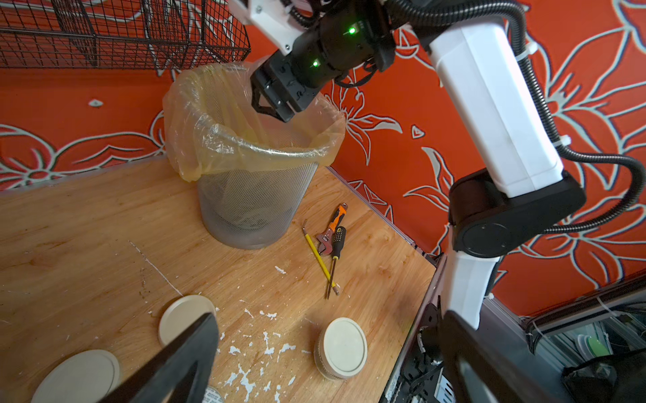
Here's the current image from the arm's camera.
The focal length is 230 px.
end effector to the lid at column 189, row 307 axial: 20.2 cm
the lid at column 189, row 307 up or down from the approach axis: down
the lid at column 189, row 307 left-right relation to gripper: left
